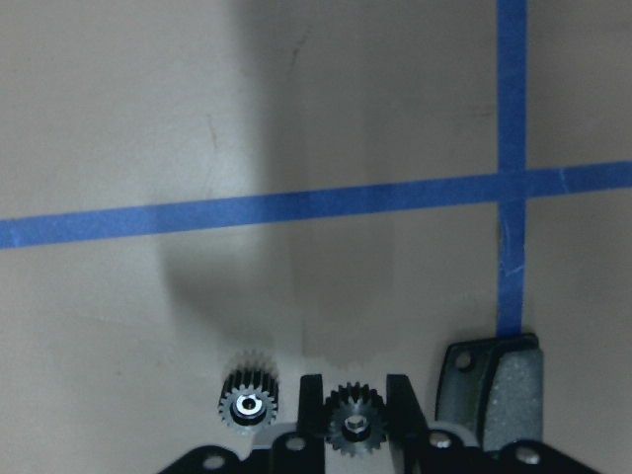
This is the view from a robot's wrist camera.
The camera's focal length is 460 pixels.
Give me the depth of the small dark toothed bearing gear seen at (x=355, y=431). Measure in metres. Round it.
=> 0.14 metres or so.
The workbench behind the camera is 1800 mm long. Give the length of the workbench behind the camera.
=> 1800 mm.
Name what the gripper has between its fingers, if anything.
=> A small toothed metal gear.
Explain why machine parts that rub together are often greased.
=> Grease reduces friction and wear between the moving parts.
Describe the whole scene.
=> A grey surface is marked with two crossing strips of blue tape. Near the bottom, a dark gripper has a small toothed gear between its fingers, and another gear stands to the left. A dark block with a hole in it lies to the right, by the end of a tape strip.
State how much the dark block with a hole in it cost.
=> I can't tell its price from the photo.
